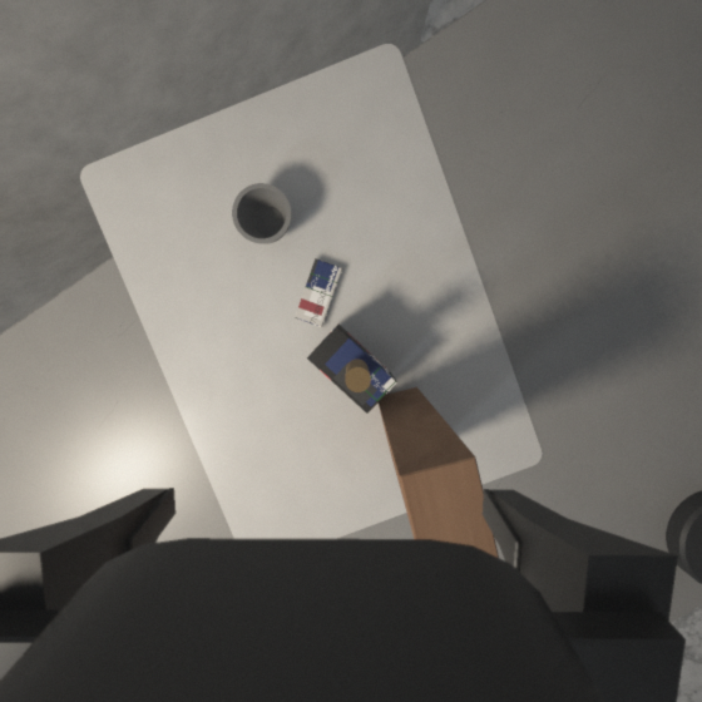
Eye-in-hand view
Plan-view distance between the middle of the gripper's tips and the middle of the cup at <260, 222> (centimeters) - 14.0 cm
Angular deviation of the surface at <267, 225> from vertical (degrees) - 90 degrees
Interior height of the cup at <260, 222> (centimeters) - 3.3 cm
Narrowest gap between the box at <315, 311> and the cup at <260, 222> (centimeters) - 3.2 cm
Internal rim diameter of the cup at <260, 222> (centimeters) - 4.0 cm
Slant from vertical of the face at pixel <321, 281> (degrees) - 90 degrees
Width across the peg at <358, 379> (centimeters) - 1.7 cm
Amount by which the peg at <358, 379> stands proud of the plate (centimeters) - 4.9 cm
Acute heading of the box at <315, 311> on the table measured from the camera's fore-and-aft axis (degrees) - 20 degrees
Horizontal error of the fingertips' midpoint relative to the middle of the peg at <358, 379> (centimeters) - 1.0 cm
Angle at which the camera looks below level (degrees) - 85 degrees
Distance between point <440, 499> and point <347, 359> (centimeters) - 15.5 cm
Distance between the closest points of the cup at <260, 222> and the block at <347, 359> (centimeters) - 8.4 cm
